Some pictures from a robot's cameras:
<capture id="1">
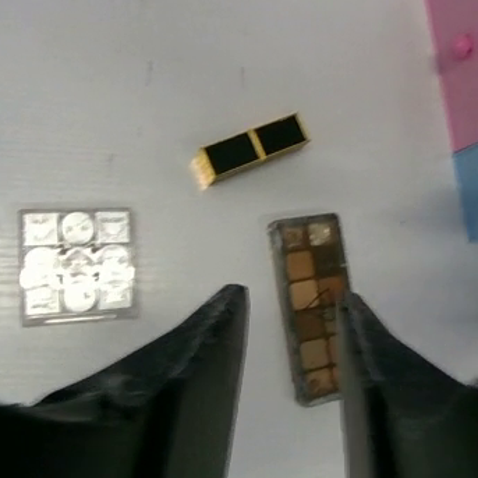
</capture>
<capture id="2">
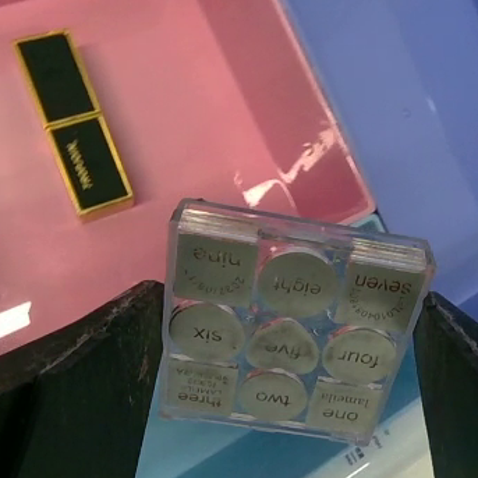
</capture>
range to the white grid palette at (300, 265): 133 millimetres.
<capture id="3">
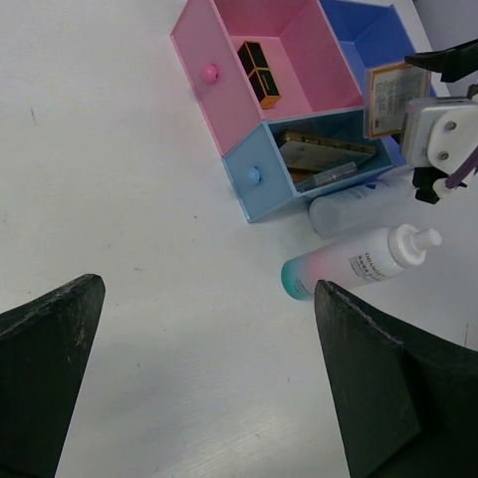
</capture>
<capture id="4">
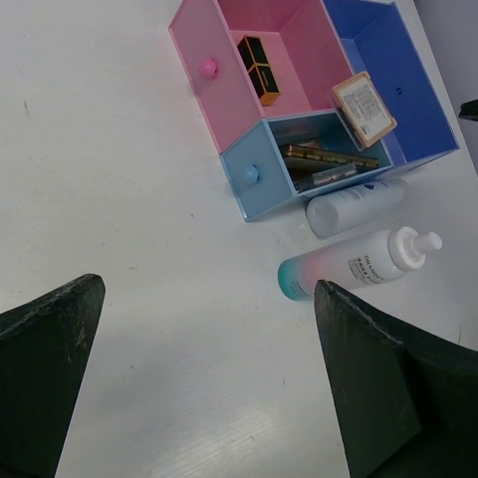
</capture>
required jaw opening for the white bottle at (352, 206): 42 millimetres.
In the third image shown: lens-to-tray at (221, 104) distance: 385 millimetres.
